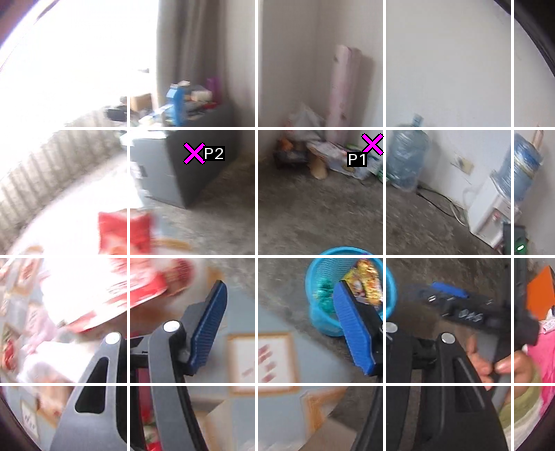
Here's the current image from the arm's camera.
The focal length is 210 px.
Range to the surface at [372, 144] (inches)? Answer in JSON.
{"answer_in": 54.2}
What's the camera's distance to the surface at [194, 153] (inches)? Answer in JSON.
{"answer_in": 36.6}
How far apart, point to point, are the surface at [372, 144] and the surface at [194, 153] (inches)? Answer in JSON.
{"answer_in": 48.1}
